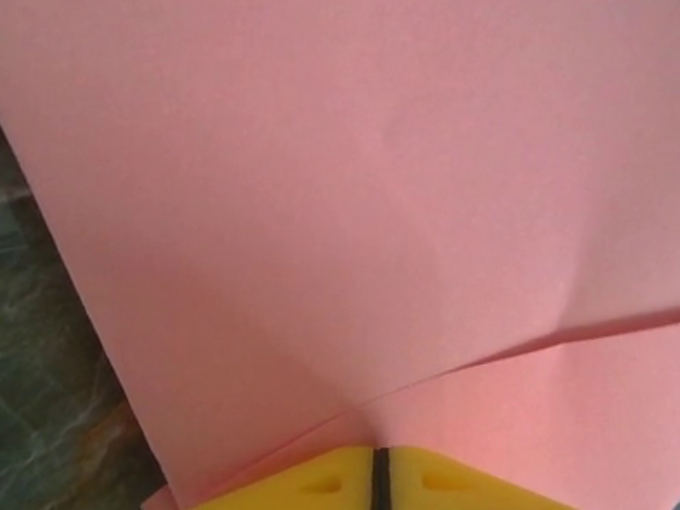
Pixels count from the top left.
- How far apart are the fingertips and the paper at pixel (382, 103)?
A: 0.054 metres B: 0.037 metres
- A
